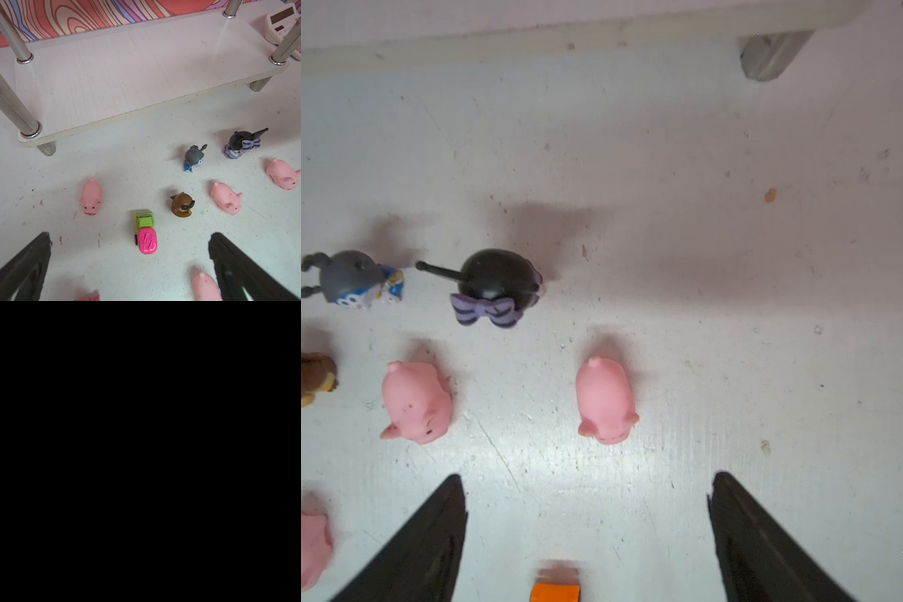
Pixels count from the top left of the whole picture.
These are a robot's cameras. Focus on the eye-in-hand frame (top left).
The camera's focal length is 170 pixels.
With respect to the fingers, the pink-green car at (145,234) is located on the right.
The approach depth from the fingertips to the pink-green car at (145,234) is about 8.6 cm.
